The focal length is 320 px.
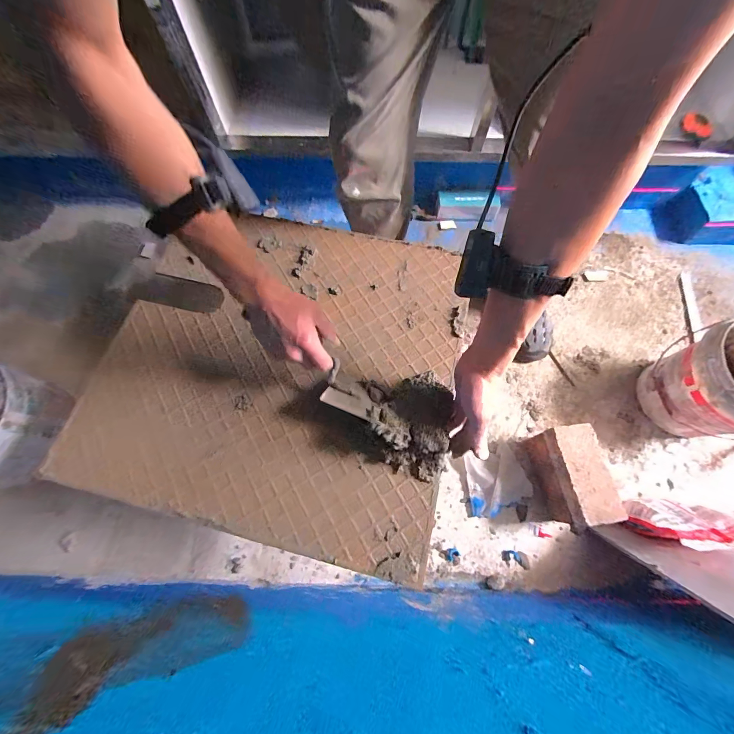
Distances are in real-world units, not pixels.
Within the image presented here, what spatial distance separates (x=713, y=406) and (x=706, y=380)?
6.3 centimetres

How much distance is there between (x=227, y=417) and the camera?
20.54 inches

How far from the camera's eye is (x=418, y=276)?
60.7 cm

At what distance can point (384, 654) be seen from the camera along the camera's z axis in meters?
0.444

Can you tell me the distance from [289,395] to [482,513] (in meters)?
0.547

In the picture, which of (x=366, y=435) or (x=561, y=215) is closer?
(x=561, y=215)

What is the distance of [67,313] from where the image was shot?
1.057 meters

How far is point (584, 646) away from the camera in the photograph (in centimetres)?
45.6

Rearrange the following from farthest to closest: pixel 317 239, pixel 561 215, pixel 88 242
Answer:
pixel 88 242
pixel 317 239
pixel 561 215

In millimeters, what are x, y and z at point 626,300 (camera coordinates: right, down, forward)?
(794, -205, 992)

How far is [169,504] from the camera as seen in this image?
47.9cm

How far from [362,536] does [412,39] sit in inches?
26.11

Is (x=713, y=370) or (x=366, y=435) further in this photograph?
(x=713, y=370)

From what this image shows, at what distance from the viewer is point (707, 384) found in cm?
67.2

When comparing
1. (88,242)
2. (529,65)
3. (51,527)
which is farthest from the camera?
(88,242)

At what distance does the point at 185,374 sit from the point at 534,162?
1.842 feet

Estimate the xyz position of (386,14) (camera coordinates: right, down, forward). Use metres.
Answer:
(0.024, -0.425, 0.392)

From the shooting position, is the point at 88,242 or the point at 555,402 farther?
the point at 88,242

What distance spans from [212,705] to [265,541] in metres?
0.162

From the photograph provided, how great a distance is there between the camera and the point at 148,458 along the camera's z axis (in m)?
0.502

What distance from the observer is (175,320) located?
23.03 inches

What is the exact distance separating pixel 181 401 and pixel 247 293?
9.70 inches

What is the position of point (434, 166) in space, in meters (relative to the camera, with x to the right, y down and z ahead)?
(0.209, -0.620, 1.001)
